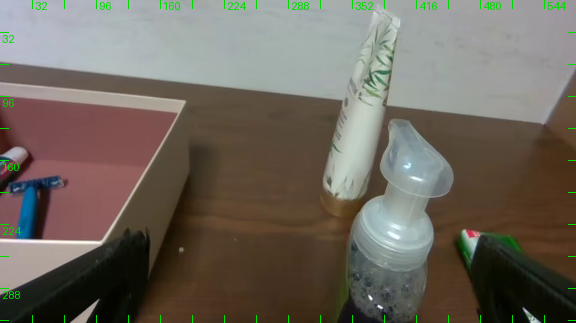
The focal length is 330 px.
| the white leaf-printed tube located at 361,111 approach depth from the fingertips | 20.2 cm |
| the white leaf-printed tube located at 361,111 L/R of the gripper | right |
